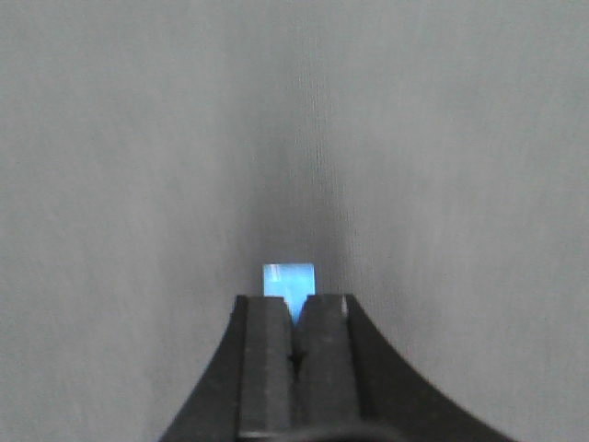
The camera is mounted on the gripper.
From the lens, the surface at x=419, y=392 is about 7.9 cm away.
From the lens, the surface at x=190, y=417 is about 7.8 cm away.
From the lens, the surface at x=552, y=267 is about 31.4 cm away.
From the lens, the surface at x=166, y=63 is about 34.7 cm away.
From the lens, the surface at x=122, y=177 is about 32.2 cm away.
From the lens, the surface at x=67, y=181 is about 32.1 cm away.
